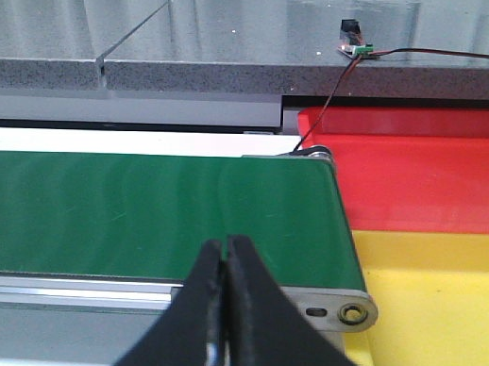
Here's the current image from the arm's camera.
**Relative to my fingertips, how far to the side is the yellow tray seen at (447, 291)?**
Right: 16.4 centimetres

**you need to point at the yellow tray - up or down in your camera picture?**
Down

**Distance the end effector must still advance to draw level with the yellow tray?**
Roughly 19.2 centimetres

